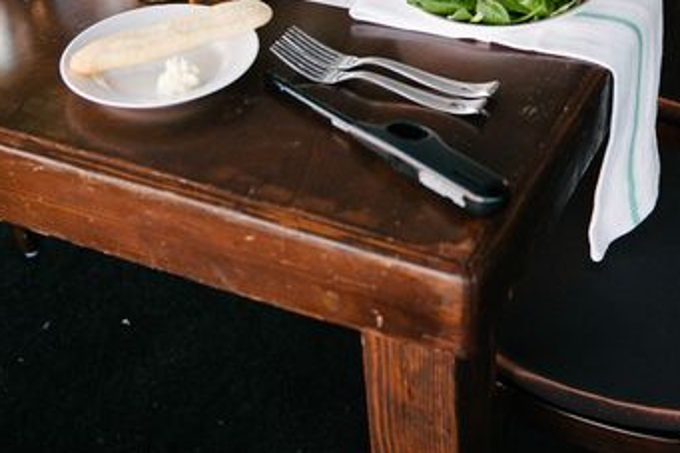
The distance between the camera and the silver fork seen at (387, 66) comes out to 7ft.
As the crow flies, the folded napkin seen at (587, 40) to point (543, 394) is 1ft.
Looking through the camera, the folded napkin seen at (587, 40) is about 7ft away.
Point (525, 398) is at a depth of 7ft.
